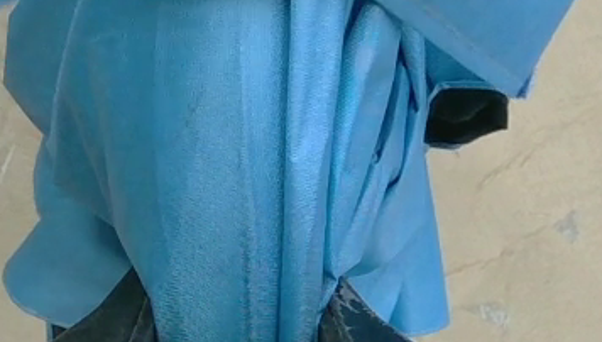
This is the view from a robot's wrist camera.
- 3D distance between point (218, 53) and point (330, 242): 3.0 cm
- Euclidean point (340, 200)–point (247, 121): 1.7 cm
- deeper of point (291, 337) and point (575, 27): Point (575, 27)
